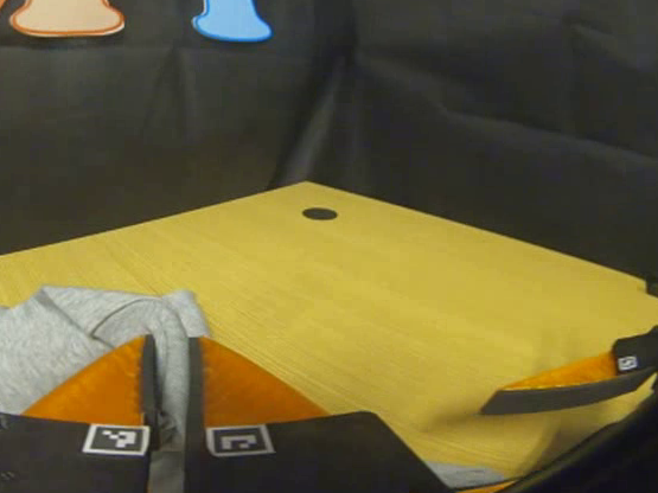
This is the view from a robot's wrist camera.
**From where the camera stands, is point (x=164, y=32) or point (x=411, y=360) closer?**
Point (x=411, y=360).

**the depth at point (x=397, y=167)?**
73.1 cm.

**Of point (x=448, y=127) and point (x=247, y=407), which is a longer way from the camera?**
Point (x=448, y=127).

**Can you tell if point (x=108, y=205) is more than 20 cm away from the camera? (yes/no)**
Yes.

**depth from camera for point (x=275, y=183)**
65.3 cm.

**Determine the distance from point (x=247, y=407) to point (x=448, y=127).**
76.0 cm.

